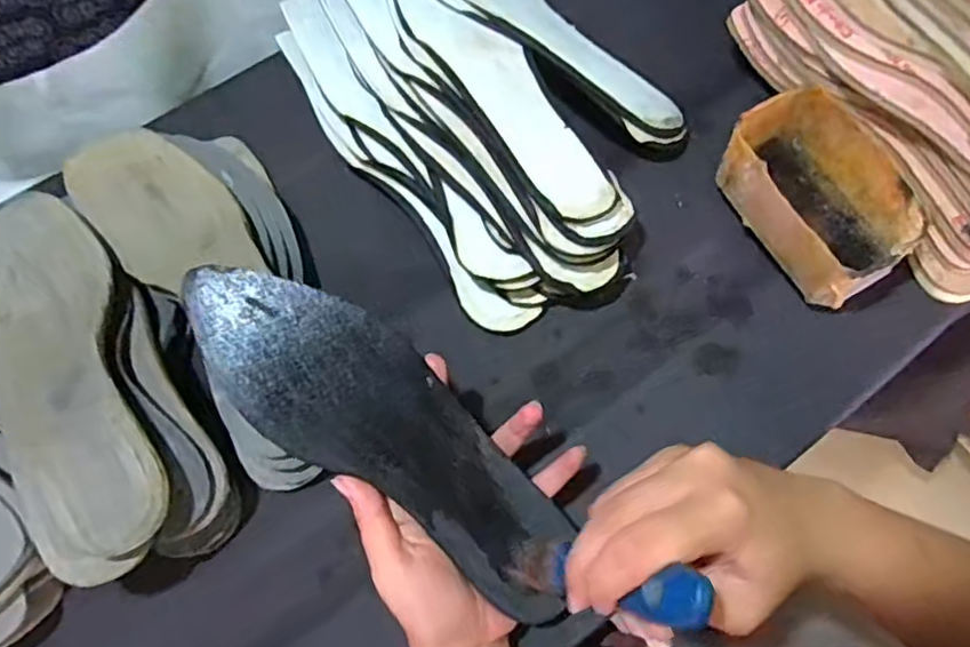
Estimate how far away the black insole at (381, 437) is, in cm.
34.7
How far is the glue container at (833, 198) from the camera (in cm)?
43.6
